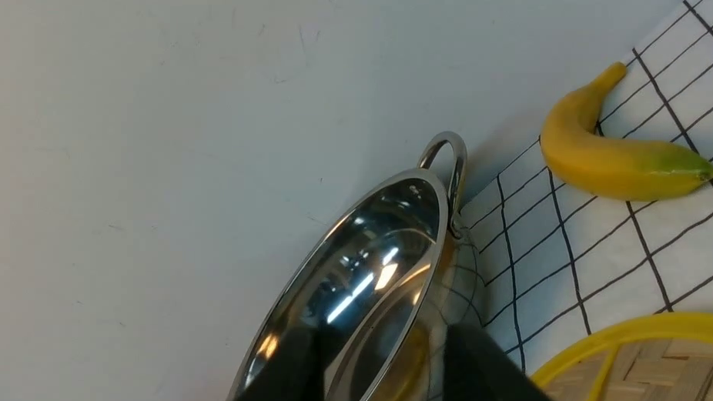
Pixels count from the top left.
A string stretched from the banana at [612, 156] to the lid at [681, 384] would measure 17.1 cm.
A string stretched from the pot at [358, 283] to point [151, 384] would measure 29.5 cm.
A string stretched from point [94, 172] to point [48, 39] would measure 12.5 cm.
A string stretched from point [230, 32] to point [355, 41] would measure 10.3 cm.
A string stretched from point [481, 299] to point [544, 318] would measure 5.9 cm.
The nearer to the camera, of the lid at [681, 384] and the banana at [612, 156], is the lid.
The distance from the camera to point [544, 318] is 44.1 cm.
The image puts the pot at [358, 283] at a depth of 64.4 cm.
